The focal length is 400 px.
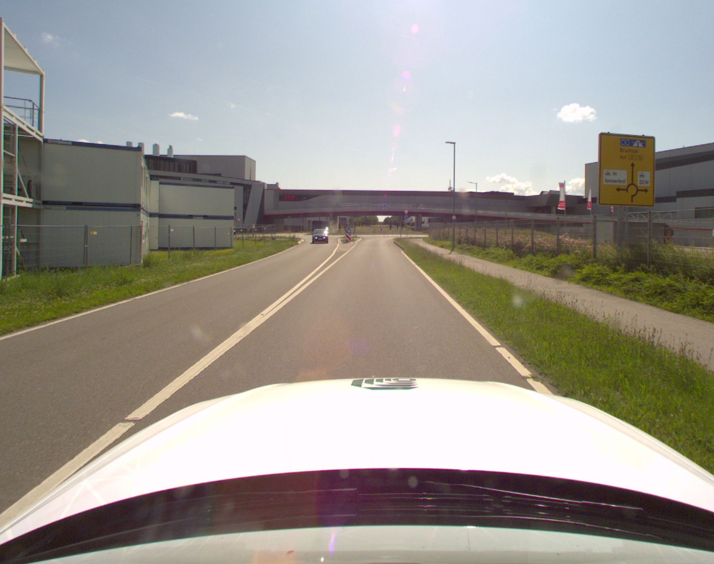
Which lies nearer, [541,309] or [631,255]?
[541,309]

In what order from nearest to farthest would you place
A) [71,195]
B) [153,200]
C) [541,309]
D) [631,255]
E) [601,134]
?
[541,309]
[631,255]
[601,134]
[71,195]
[153,200]

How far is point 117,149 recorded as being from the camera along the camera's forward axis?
1818 centimetres

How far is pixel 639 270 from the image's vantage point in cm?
962

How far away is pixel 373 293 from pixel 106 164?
15.8 metres

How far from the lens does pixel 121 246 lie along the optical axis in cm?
1893

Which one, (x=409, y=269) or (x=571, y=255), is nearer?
(x=571, y=255)

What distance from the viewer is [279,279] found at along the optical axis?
40.2 ft

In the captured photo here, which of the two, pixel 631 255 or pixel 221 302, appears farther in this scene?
pixel 631 255

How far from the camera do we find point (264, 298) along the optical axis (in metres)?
9.04

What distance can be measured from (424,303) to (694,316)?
15.7 ft

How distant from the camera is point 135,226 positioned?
1886 centimetres

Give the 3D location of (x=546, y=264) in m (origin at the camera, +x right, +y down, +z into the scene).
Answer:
(6.29, -0.57, 12.81)

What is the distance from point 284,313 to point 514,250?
14651mm

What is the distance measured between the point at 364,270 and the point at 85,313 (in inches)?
329

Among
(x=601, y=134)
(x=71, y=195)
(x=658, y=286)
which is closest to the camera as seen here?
(x=658, y=286)

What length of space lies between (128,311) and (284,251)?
1970 centimetres

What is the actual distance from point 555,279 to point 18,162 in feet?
70.1

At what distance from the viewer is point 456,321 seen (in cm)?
644

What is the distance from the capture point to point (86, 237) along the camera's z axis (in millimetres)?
18306

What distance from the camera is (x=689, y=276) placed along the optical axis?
26.7 feet

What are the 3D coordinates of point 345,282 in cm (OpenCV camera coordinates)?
(-27, -3, 1126)

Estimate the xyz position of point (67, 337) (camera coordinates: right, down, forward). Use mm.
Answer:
(-4106, 746, 6079)
